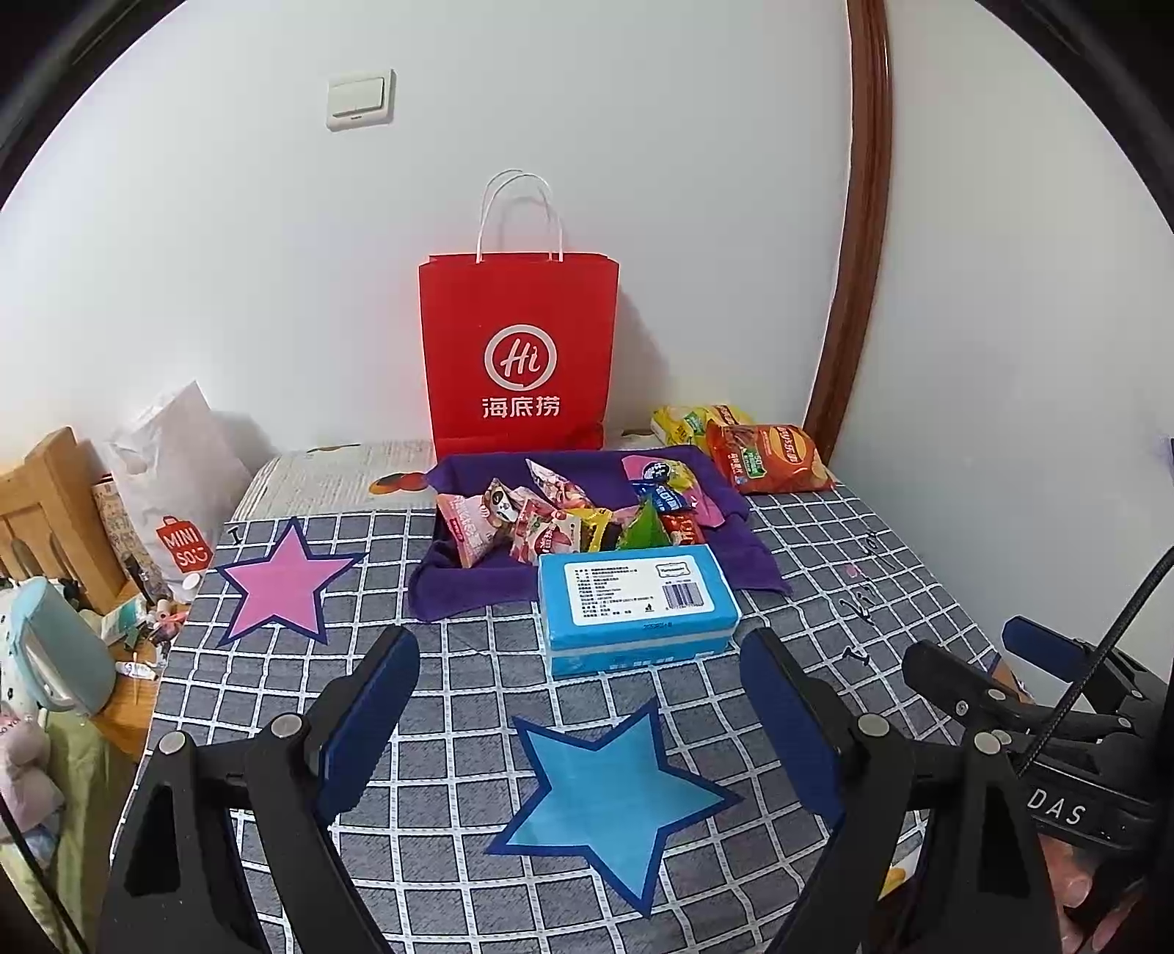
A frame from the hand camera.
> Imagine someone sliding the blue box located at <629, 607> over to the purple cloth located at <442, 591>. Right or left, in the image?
Left.
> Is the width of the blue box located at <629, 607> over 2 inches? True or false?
True.
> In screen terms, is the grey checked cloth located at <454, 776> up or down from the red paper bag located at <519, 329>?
Down.
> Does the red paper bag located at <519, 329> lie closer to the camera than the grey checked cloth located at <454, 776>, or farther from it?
Farther.
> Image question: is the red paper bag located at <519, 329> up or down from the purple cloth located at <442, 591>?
Up.
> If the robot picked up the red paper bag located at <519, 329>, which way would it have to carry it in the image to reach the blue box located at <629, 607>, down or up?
Down.
